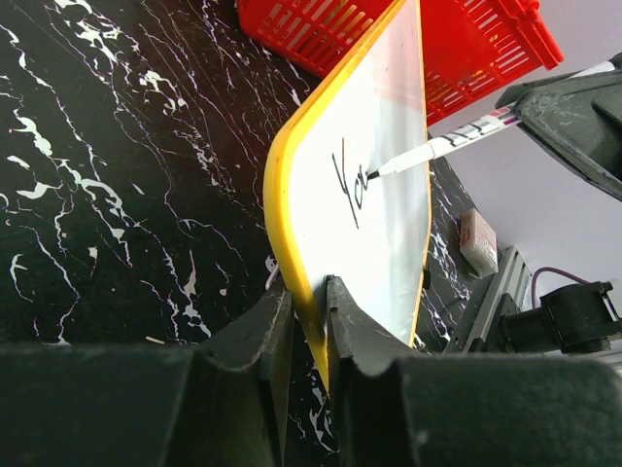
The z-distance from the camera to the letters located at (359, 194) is 18.4 centimeters.
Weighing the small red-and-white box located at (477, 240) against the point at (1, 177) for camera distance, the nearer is the point at (1, 177).
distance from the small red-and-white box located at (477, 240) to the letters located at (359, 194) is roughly 48.7 centimeters
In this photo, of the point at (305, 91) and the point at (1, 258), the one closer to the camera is the point at (1, 258).
